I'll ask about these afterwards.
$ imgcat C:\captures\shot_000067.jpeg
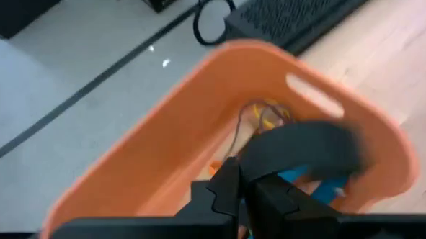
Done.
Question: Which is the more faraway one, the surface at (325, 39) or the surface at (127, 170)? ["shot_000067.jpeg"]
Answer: surface at (325, 39)

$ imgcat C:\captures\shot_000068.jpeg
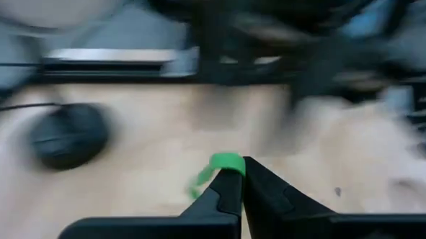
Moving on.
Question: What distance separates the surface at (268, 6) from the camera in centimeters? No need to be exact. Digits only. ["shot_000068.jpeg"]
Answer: 15

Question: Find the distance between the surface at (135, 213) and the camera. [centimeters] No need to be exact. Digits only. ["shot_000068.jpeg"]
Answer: 27

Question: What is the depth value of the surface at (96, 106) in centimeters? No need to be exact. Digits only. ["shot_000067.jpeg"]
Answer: 137

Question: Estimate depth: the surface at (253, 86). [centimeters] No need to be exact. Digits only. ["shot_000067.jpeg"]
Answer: 20

